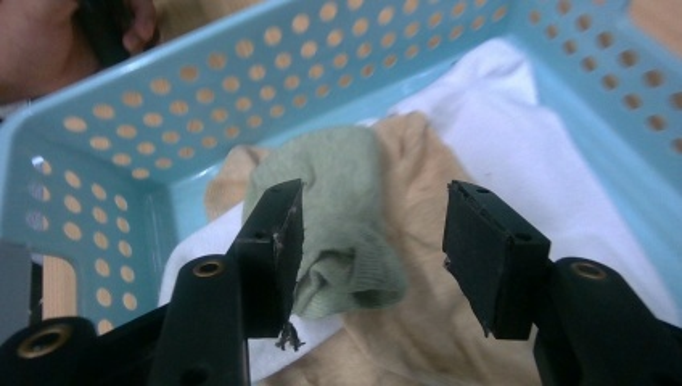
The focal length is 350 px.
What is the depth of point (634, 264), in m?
0.154
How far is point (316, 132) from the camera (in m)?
0.163
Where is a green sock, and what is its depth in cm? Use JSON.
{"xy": [338, 217], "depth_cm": 13.8}
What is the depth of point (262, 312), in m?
0.076
